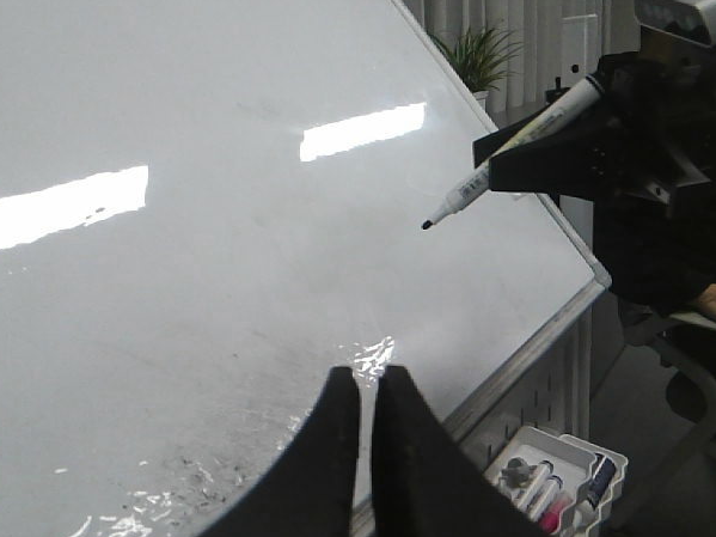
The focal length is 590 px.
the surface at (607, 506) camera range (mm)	684
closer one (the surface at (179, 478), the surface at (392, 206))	surface at (179, 478)
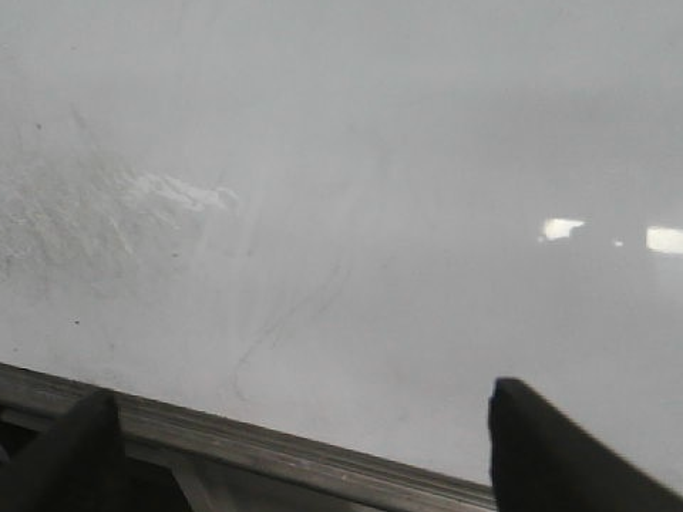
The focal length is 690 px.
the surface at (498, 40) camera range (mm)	262
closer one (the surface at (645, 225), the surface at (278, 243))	surface at (645, 225)
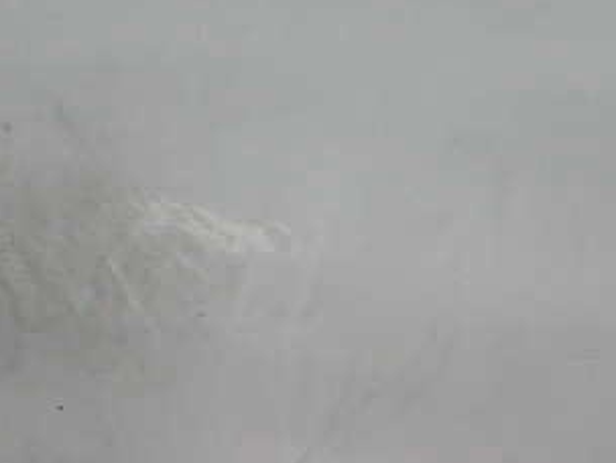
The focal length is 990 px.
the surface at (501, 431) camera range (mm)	276
